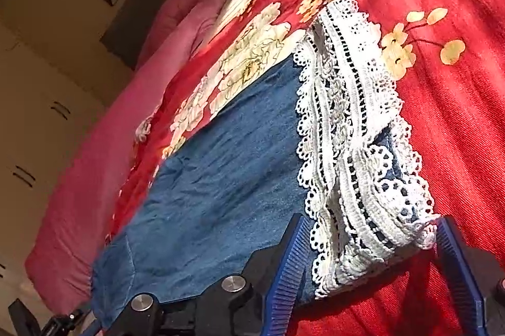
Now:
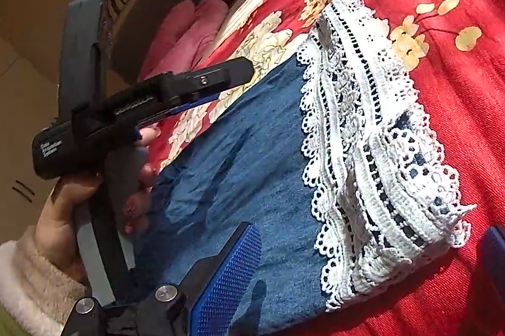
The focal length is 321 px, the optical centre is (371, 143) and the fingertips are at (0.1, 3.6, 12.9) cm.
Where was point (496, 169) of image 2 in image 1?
[468, 180]
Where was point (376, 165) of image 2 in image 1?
[357, 176]
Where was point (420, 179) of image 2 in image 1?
[390, 192]
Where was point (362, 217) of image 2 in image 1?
[343, 221]
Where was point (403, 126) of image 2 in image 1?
[383, 140]
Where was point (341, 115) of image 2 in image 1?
[333, 122]
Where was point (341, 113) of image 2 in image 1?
[332, 120]
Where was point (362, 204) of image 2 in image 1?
[344, 210]
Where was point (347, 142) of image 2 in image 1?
[337, 149]
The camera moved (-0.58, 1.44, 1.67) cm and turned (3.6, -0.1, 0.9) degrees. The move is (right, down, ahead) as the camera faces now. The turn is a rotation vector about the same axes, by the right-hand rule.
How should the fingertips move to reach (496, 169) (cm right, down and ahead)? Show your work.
Same point in image 1: (468, 180)
Lens distortion: small
Without the rotation = (468, 180) rotated by (-3.6, 0.1, -0.9) degrees = (470, 199)
Disparity in y = 199 - 169 = 30 px
Pixels from centre = 199 - 143 = 56 px
Depth = (focal length * move down - pixels from centre * move ahead) / disparity = (321 * 1.44 - 56 * 1.67) / 30 = (462.24 - 93.52) / 30 = 368.72 / 30 = 12.3 cm
Right of the camera ~ 5.1 cm
Down from the camera ~ 1.0 cm
Offset = (right, down, depth) - fingertips = (5.1, 1.0, 12.3) - (0.1, 3.6, 12.9) = (5.0, -2.6, -0.6) cm
If I closed now, would that point be between the fingertips? no
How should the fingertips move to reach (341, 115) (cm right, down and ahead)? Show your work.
Same point in image 1: (333, 122)
Lens distortion: small
Without the rotation = (333, 122) rotated by (-3.6, 0.1, -0.9) degrees = (333, 143)
Disparity in y = 143 - 115 = 28 px
Pixels from centre = 143 - 143 = 0 px
Depth = (focal length * move down - pixels from centre * move ahead) / disparity = (321 * 1.44 - 0 * 1.67) / 28 = (462.24 - 0) / 28 = 462.24 / 28 = 16.5 cm
Right of the camera = (x - centre x) * depth / focal length = (341 - 371) * 16.5 / 321 = -1.5 cm
Down from the camera = (y - centre y) * depth / focal length = (115 - 143) * 16.5 / 321 = -1.4 cm
Offset = (right, down, depth) - fingertips = (-1.5, -1.4, 16.5) - (0.1, 3.6, 12.9) = (-1.6, -5.0, 3.6) cm
If I closed now, would that point be between the fingertips? no
